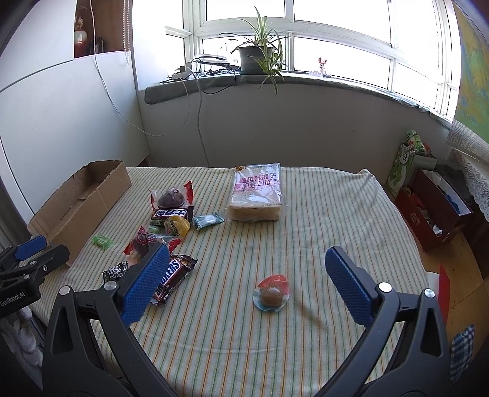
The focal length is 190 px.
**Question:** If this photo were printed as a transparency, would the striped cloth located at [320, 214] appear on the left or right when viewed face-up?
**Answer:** right

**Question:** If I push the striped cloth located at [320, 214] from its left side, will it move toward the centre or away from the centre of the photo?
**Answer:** away from the centre

